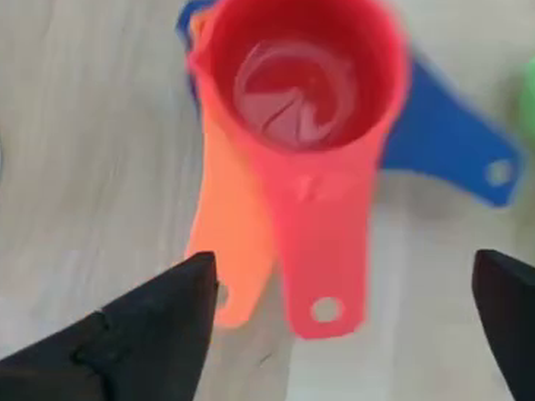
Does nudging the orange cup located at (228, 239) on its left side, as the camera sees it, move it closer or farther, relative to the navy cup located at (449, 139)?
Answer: closer
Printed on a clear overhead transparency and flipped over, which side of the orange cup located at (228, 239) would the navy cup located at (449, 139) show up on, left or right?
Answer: left
